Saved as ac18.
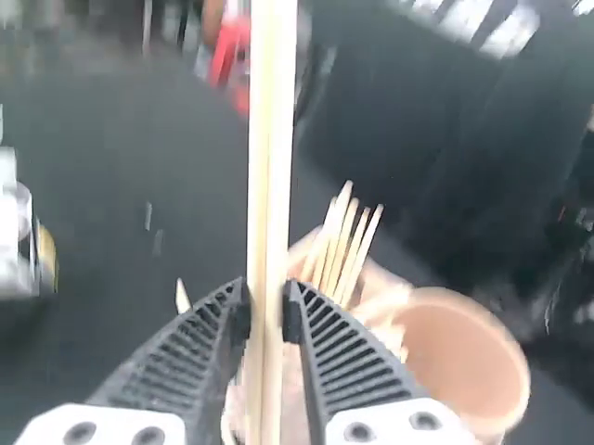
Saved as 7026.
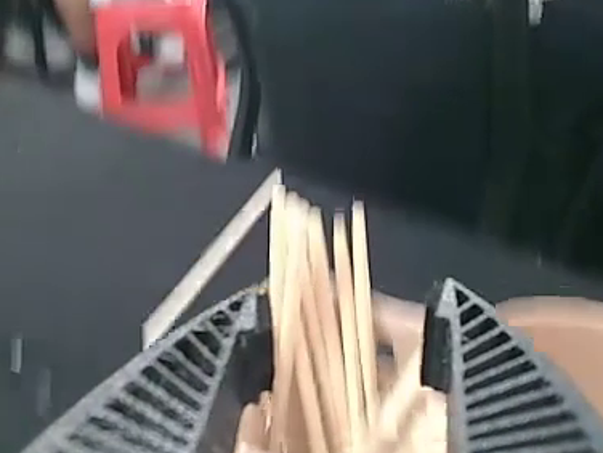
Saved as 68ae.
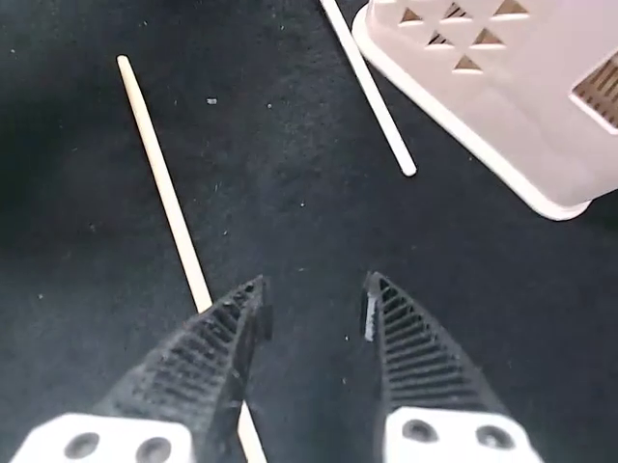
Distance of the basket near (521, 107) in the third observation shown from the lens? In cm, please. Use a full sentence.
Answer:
In camera coordinates, the basket near (521, 107) in the third observation shown has a depth of 17.7 cm.
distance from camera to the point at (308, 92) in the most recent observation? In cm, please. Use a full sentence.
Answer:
From where the picture was taken, the point at (308, 92) in the most recent observation is about 20.2 cm away.
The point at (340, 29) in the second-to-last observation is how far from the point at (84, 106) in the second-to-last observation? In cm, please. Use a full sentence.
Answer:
The Euclidean distance from the point at (84, 106) in the second-to-last observation to the point at (340, 29) in the second-to-last observation measures 26.2 cm.
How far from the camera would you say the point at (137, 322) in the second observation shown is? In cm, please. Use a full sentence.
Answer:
The point at (137, 322) in the second observation shown has a depth from the camera of 44.5 cm.
